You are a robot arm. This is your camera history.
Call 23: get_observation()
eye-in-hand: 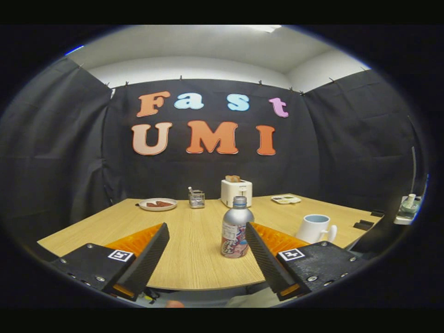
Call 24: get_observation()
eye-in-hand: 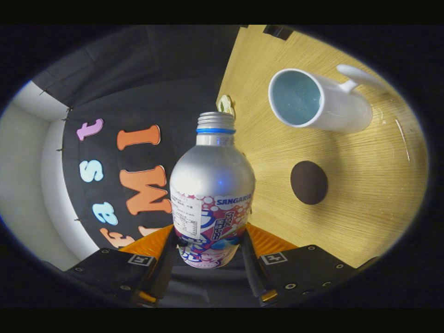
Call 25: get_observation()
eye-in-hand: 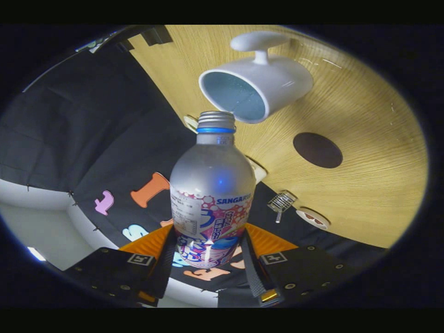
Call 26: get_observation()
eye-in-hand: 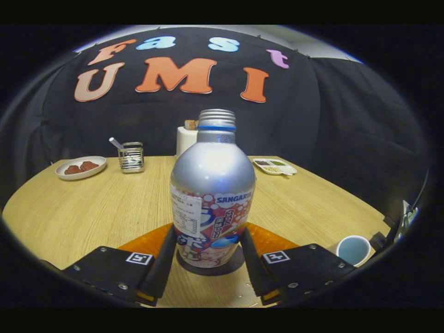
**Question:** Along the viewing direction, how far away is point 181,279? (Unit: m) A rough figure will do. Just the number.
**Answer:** 0.12

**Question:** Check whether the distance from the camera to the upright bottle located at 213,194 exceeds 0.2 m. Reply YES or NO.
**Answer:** NO.

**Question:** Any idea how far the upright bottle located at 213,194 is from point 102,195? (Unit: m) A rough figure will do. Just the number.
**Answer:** 0.30

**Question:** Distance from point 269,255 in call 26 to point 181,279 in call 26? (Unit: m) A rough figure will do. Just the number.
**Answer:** 0.12

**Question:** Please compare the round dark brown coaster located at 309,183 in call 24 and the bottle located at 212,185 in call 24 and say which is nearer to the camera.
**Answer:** bottle

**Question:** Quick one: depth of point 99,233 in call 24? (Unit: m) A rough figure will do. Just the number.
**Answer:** 0.65

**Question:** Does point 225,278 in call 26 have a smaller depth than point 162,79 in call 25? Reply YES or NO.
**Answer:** YES.

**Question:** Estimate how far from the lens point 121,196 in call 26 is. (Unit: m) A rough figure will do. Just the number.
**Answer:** 0.26

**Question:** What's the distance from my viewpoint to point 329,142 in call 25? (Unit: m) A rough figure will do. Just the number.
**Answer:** 0.17

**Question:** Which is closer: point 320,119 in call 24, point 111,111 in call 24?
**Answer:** point 320,119 in call 24

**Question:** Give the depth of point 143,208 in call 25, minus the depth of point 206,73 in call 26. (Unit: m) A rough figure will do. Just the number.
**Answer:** 0.21

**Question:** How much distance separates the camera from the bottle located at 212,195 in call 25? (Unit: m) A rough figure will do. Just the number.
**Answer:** 0.09

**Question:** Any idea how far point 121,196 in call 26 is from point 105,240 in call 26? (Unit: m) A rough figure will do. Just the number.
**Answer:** 0.14

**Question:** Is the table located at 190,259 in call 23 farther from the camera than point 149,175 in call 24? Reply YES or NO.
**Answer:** NO.

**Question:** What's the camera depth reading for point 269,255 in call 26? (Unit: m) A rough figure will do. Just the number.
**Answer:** 0.07

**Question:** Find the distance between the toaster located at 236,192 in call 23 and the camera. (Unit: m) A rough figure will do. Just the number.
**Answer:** 0.67

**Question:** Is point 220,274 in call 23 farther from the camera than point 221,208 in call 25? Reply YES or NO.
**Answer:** YES.

